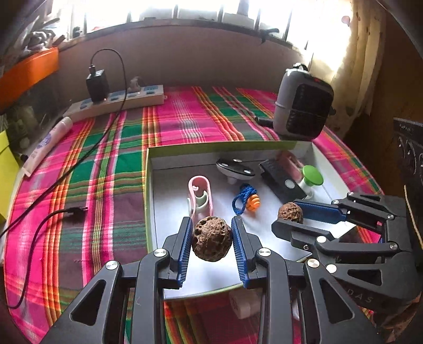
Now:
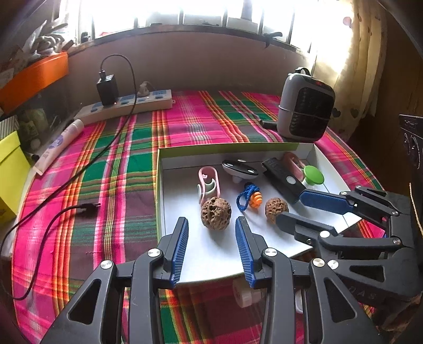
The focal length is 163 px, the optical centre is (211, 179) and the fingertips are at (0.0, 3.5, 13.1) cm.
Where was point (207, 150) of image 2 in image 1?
[200, 148]
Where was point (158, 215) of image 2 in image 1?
[147, 220]
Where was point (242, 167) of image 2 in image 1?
[238, 167]
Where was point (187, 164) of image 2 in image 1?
[179, 164]
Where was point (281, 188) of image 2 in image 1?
[278, 191]
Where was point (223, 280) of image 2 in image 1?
[219, 292]
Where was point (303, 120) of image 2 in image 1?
[301, 118]
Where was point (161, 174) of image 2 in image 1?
[150, 175]
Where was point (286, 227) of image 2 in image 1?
[282, 234]
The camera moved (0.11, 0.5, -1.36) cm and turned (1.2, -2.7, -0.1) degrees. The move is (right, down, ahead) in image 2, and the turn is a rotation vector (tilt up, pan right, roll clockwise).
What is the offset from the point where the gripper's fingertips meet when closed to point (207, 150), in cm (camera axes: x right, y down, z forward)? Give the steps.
Same point in image 1: (200, 148)
Lens distortion: small
Without the rotation = (200, 148) rotated by (-1.2, 2.7, 0.1) degrees = (208, 152)
Shift in y = 152 - 150 = 2 px, too small to triangulate
Depth by eye ~ 19.7 cm
Right of the camera = (x - centre x) * depth / focal length = (207 - 211) * 19.7 / 163 = -0.5 cm
Down from the camera = (y - centre y) * depth / focal length = (150 - 179) * 19.7 / 163 = -3.5 cm
Offset = (right, down, depth) - fingertips = (-0.5, -3.5, 19.7) - (0.0, 3.5, 13.1) = (-0.5, -7.0, 6.6) cm
Would the fingertips close on that exact spot? no
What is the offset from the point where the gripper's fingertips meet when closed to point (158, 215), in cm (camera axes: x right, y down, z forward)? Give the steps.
Same point in image 1: (147, 220)
Lens distortion: too large to triangulate
Depth by eye ~ 12.9 cm
Right of the camera ~ -4.4 cm
Down from the camera ~ 3.0 cm
Offset = (right, down, depth) - fingertips = (-4.4, 3.0, 12.9) - (0.0, 3.5, 13.1) = (-4.4, -0.5, -0.2) cm
Would the fingertips close on that exact spot? maybe
